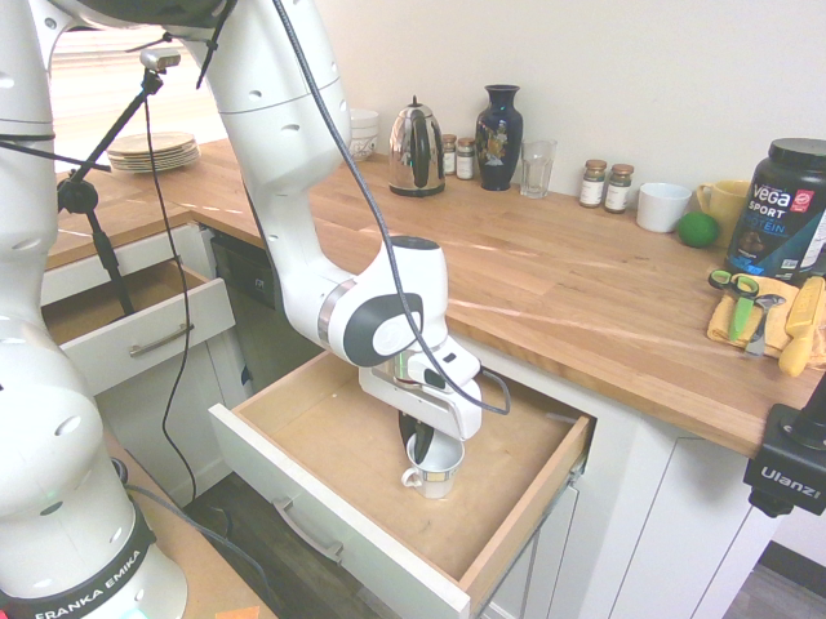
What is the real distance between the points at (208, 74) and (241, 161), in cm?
8.0
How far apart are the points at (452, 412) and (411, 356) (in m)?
0.09
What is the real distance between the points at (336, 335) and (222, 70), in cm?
27.3
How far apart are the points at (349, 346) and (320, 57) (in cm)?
27.7
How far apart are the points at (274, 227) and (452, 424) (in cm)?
32.8
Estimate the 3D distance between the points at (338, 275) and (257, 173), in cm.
17.5
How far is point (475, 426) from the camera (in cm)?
64.9
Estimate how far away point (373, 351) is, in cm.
54.4
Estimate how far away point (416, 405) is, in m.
0.69
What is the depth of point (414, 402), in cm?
68.5
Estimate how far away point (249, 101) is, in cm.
39.0
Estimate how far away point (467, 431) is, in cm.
63.8
